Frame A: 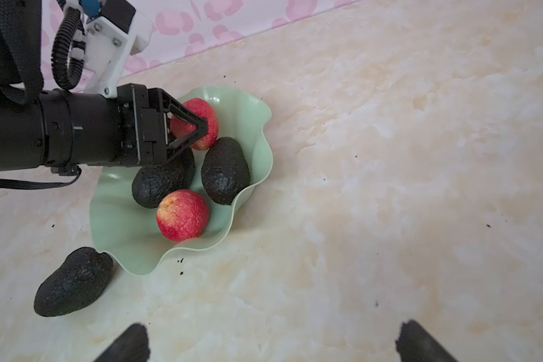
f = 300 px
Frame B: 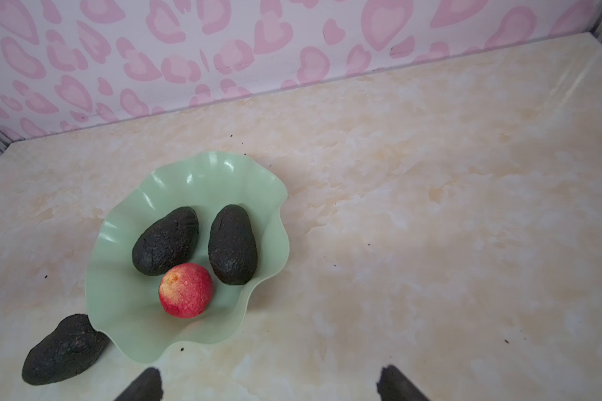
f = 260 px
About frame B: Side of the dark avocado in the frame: left.
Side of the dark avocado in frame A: left.
